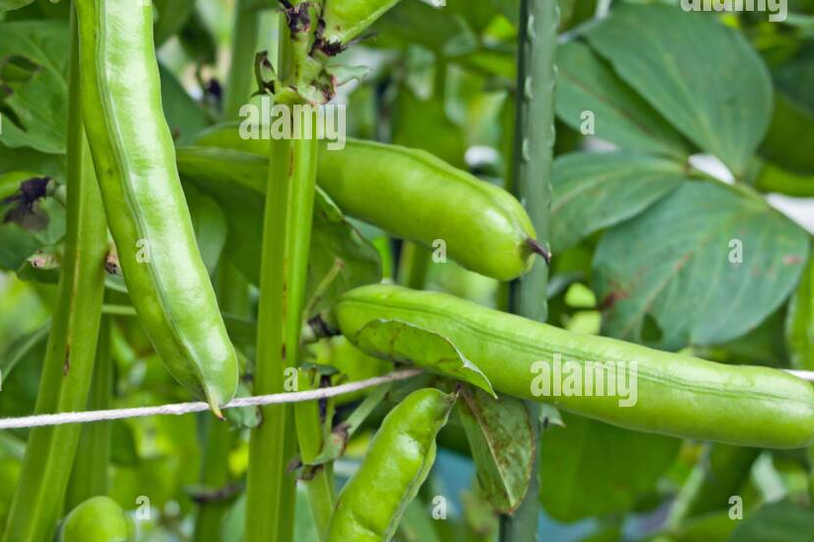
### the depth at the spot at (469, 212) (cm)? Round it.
Depth: 58 centimetres.

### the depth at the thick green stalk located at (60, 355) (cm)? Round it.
Depth: 60 centimetres.

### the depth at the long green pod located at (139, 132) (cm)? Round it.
Depth: 54 centimetres.

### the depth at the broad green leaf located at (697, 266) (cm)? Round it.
Depth: 70 centimetres.

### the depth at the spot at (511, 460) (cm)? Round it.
Depth: 60 centimetres.

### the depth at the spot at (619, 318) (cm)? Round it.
Depth: 69 centimetres.

